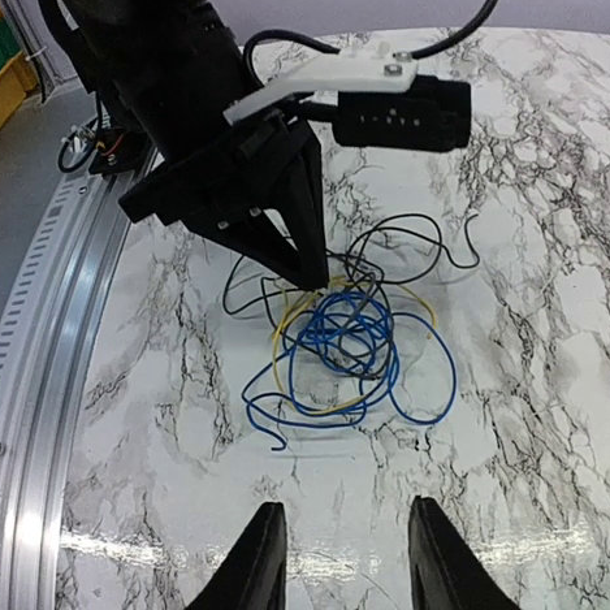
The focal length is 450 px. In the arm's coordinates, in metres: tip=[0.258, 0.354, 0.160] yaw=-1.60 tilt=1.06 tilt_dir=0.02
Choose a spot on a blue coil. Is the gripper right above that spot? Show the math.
Blue coil: pixel (331, 329)
Where the gripper would land: (369, 548)
Error right in the picture: about -0.021 m
Error up in the picture: about 0.138 m
Picture right, in the arm's axes = (cos(yaw), sin(yaw)) = (cos(-1.60), sin(-1.60)) = (-0.029, -1.000)
Picture up, in the arm's axes = (-sin(yaw), cos(yaw)) = (1.000, -0.029)
Move = error right * picture right + error up * picture up = -0.021 * (-0.029, -1.000) + 0.138 * (1.000, -0.029) = (0.139, 0.017) m
New position = tip + move = (0.258, 0.354) + (0.139, 0.017) = (0.397, 0.371) m
Length of the move = sqrt(0.139^2 + 0.017^2) = 0.140 m
Lined up (within 0.02 m)? 0.140 >= 0.02, so no
